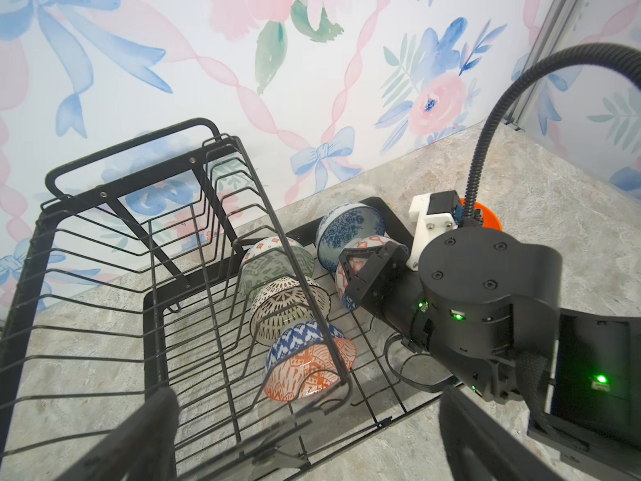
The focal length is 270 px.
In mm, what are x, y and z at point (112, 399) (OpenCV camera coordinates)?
(-309, 219, 378)

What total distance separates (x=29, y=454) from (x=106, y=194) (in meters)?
0.372

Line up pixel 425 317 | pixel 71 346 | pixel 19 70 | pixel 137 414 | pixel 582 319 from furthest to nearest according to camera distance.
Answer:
pixel 71 346
pixel 19 70
pixel 425 317
pixel 582 319
pixel 137 414

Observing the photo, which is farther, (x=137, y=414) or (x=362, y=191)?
(x=362, y=191)

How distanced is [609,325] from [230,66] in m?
0.470

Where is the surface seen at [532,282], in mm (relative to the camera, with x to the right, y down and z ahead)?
(109, 21, 144)

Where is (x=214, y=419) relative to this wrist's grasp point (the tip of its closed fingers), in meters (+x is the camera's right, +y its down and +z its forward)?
(-0.140, 0.174, 0.261)

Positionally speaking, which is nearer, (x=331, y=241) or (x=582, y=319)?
(x=582, y=319)

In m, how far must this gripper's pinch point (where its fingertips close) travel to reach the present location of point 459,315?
0.109

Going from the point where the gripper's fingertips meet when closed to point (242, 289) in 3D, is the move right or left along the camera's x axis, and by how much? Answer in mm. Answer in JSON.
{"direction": "left", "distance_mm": 107}

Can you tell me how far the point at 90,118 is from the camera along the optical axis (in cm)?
35.0

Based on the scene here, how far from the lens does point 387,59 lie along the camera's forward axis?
48.6 centimetres

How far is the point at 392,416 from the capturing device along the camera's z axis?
0.340 meters

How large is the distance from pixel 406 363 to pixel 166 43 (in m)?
0.506

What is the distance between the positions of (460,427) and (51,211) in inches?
14.34

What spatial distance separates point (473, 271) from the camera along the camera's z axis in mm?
161

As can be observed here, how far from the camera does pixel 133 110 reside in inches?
14.42

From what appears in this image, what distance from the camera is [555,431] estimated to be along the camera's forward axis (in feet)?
0.536

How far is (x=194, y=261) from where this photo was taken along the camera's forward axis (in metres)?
0.515

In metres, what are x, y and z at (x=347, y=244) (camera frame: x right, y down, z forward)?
(0.040, 0.007, 0.423)

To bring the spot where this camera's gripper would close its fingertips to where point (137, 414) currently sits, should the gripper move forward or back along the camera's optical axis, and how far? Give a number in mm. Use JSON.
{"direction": "back", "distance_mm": 19}

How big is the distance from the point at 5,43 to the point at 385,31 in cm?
49.0

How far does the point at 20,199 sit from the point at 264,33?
0.415 m

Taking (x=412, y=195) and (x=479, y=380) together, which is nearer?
(x=479, y=380)

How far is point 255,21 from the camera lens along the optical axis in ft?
1.206

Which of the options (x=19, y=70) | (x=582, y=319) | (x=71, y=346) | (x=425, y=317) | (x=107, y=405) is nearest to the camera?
(x=582, y=319)

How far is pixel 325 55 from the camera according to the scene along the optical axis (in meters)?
0.435
